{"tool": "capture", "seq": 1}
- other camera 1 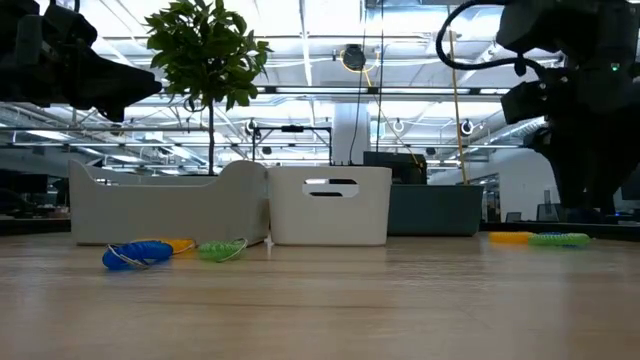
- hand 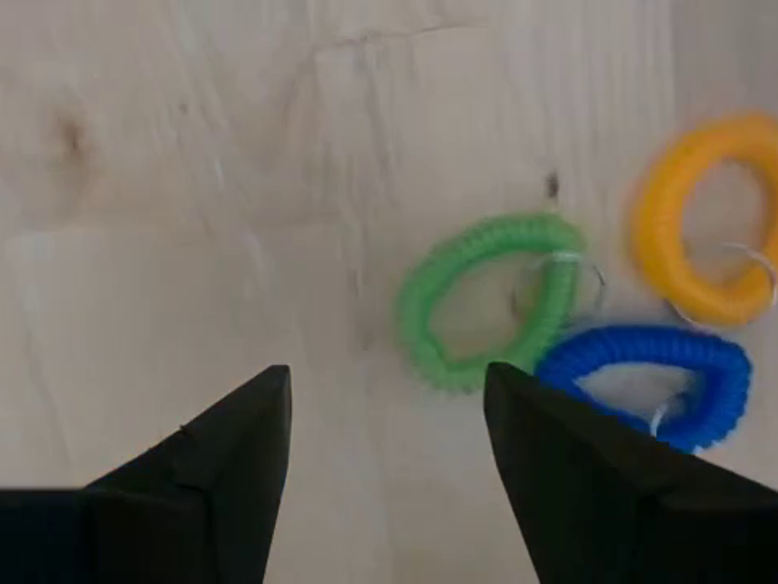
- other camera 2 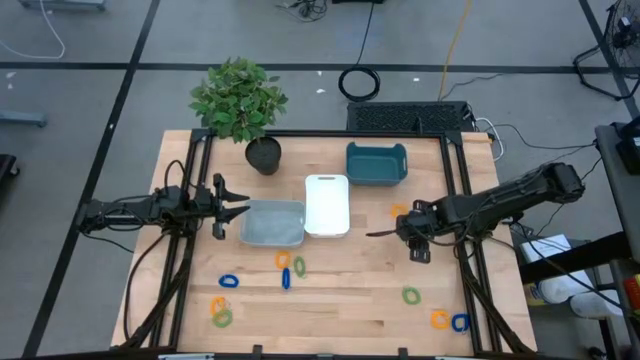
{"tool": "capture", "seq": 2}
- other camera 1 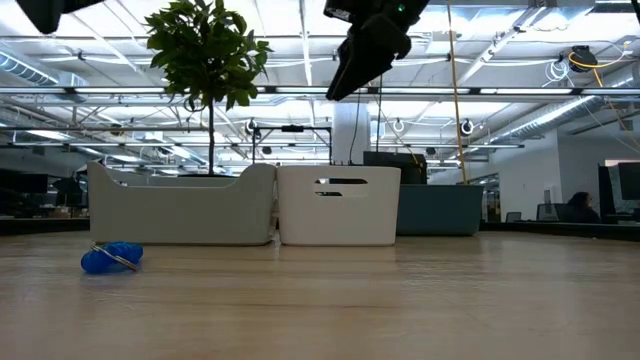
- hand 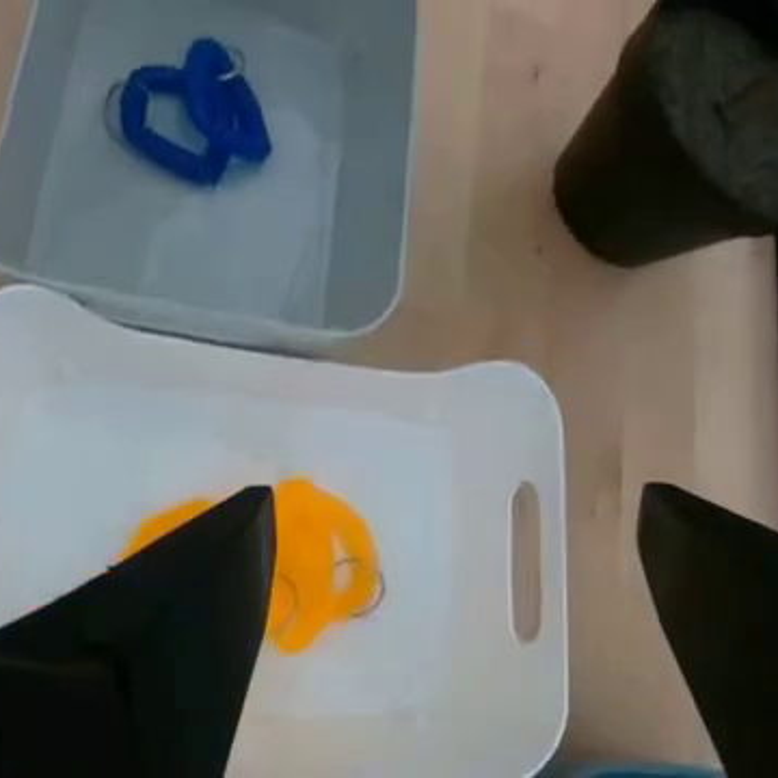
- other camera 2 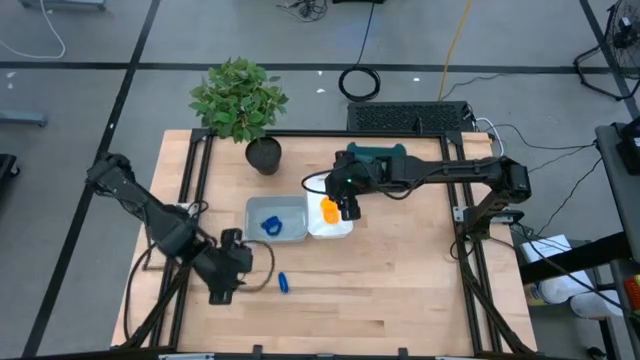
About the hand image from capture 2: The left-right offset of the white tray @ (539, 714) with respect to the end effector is 1.5 inches right.
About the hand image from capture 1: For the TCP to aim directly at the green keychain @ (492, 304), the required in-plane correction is 1.3 inches right and 0.2 inches up.
